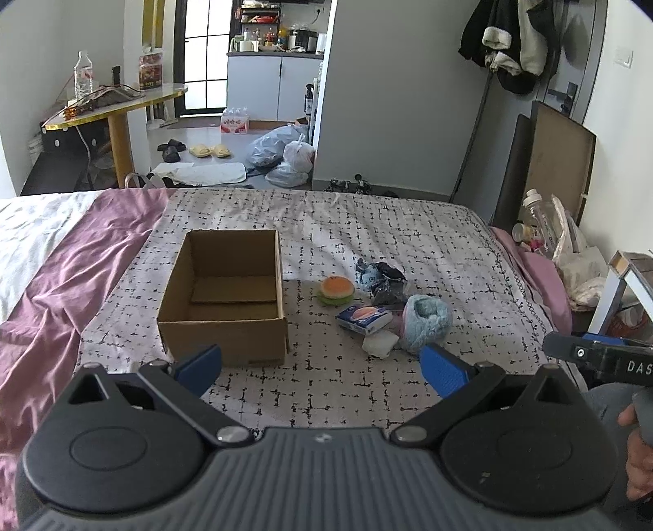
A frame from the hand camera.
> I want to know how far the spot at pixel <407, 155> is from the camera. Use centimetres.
That's 163.1 cm.
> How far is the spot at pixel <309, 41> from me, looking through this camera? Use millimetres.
2165 mm, roughly.
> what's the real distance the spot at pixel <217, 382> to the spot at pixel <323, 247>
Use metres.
I'd say 0.348 m.
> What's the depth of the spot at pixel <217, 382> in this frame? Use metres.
Close to 0.361 m.
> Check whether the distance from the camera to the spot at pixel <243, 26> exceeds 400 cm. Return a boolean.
false
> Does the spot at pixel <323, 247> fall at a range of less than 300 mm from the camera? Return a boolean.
false
